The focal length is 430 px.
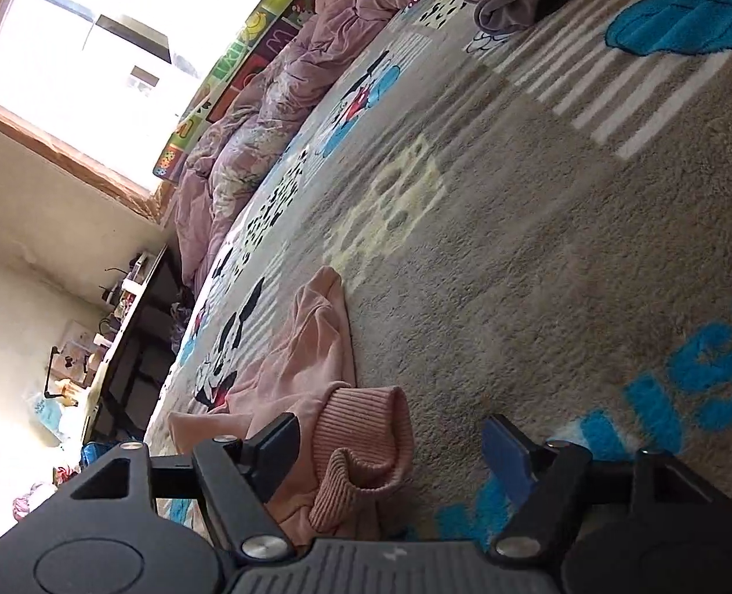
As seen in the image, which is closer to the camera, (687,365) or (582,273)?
(687,365)

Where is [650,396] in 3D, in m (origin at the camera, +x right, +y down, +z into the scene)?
(0.078, 0.026, 0.098)

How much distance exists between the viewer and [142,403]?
1.994 m

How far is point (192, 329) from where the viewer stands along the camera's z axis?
3.388 feet

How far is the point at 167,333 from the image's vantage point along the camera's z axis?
2256 mm

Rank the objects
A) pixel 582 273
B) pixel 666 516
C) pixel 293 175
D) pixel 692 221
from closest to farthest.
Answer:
pixel 666 516 < pixel 692 221 < pixel 582 273 < pixel 293 175

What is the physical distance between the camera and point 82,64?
1446 millimetres

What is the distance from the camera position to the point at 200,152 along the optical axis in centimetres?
155.6

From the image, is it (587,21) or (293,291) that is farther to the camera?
(293,291)

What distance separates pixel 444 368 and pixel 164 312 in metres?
2.281

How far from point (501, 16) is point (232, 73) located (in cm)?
150.0

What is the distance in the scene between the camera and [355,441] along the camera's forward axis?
0.471 feet

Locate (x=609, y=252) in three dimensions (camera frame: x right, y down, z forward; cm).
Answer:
(8.4, -1.6, 13.3)

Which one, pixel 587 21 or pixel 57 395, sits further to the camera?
pixel 57 395

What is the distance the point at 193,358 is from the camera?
31.28 inches

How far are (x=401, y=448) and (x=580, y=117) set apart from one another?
17.4cm

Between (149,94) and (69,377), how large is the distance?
1.323 meters

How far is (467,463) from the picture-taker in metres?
0.143

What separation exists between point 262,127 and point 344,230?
113.4cm

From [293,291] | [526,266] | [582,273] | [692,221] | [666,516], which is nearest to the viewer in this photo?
[666,516]

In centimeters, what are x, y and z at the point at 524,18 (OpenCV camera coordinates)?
(12.7, -23.5, 28.9)

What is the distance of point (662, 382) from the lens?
0.096 m

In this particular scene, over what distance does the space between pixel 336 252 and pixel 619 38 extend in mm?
277
